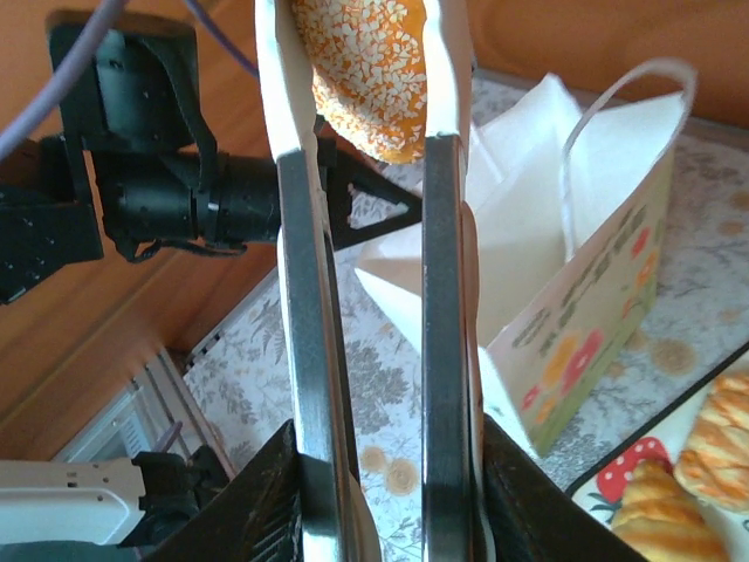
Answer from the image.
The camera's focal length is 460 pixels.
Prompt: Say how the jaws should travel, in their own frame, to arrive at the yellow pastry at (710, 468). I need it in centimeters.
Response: 26.3 to the right, 22.0 down and 18.4 forward

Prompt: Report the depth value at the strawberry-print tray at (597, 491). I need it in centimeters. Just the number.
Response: 41.1

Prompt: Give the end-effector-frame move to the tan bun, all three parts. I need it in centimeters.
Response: 0.5 to the left, 7.5 up and 5.6 forward

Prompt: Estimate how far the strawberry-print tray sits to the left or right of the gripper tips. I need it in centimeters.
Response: 19.8 to the right

